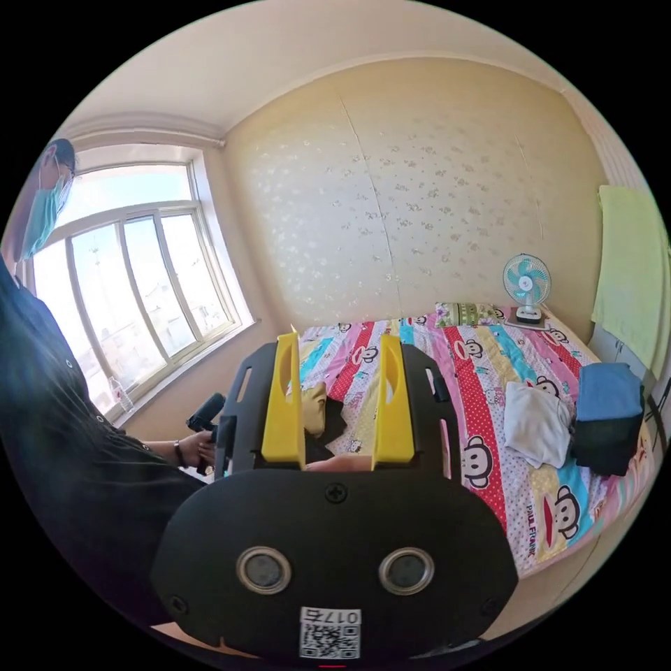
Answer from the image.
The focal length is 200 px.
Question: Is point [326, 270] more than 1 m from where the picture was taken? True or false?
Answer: True

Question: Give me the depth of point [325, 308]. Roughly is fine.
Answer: ~2.1 m

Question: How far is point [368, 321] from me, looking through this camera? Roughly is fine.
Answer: ~2.1 m

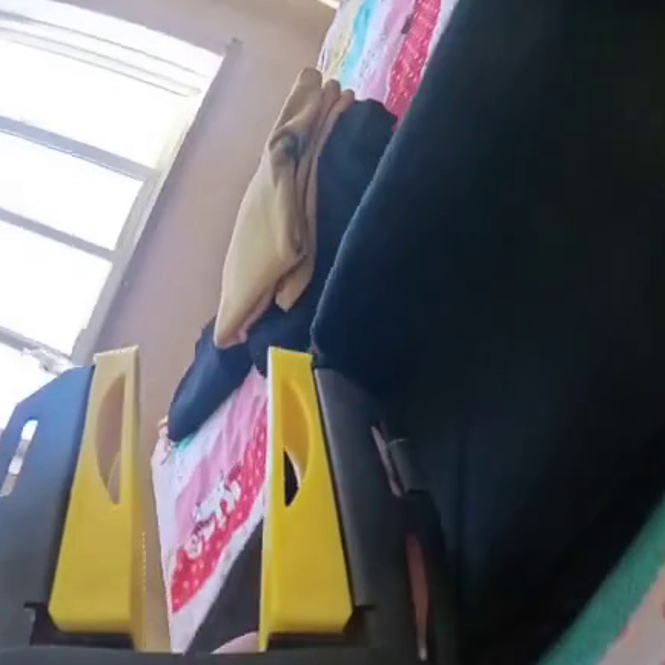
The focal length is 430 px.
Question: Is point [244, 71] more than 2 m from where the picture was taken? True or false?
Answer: False

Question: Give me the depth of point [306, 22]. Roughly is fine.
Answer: ~1.8 m

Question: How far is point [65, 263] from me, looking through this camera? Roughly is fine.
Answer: ~1.4 m

